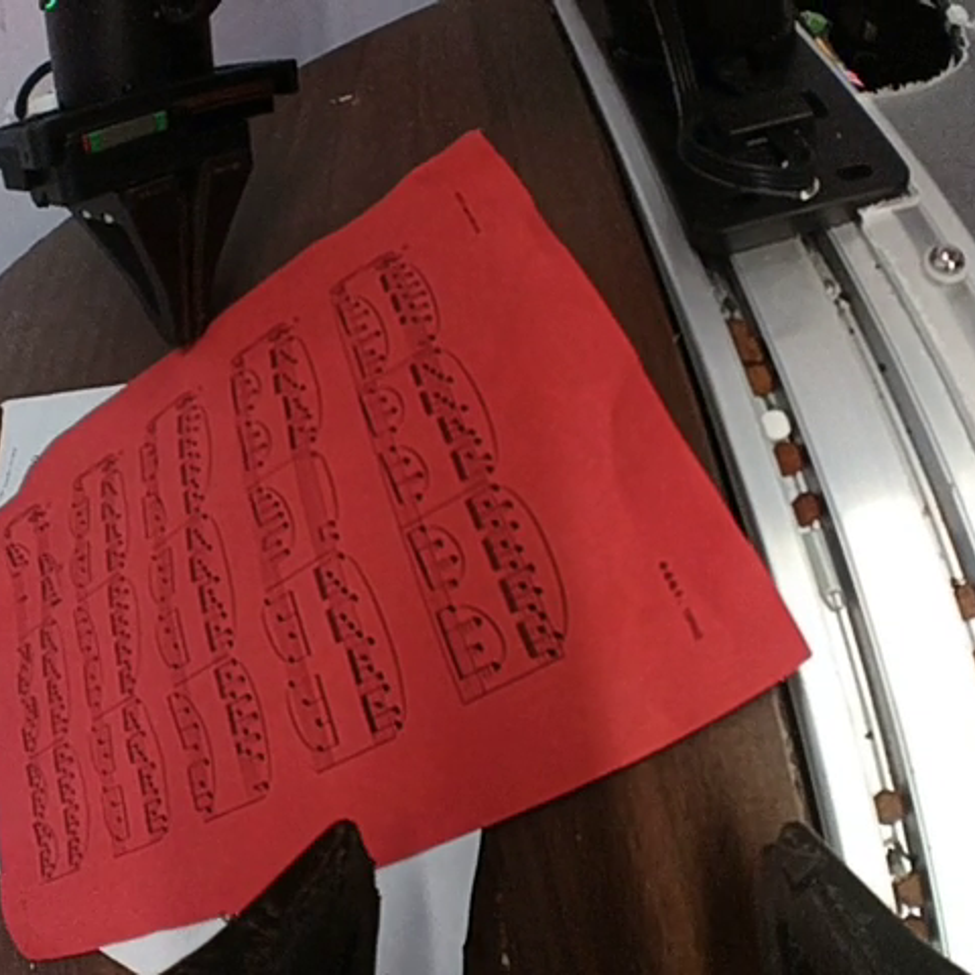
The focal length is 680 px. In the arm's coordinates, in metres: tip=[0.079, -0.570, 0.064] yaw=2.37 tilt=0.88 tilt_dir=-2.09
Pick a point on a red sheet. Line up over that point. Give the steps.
Red sheet: at (391, 563)
Going straight down, the gripper lands at: (634, 841)
Gap right in the picture: about -0.062 m
Gap up in the picture: about 0.068 m
Picture right, in the arm's axes = (cos(yaw), sin(yaw)) = (cos(2.37), sin(2.37)) = (-0.717, 0.697)
Picture up, in the arm's axes = (-sin(yaw), cos(yaw)) = (-0.697, -0.717)
Move = gap right * picture right + gap up * picture up = -0.062 * (-0.717, 0.697) + 0.068 * (-0.697, -0.717) = (-0.003, -0.092) m
Target = tip + move = (0.079, -0.570) + (-0.003, -0.092) = (0.076, -0.662) m
Distance to move = sqrt((-0.003)^2 + (-0.092)^2) = 0.092 m
Lined up before moving (within 0.02 m)? 0.092 >= 0.02, so no
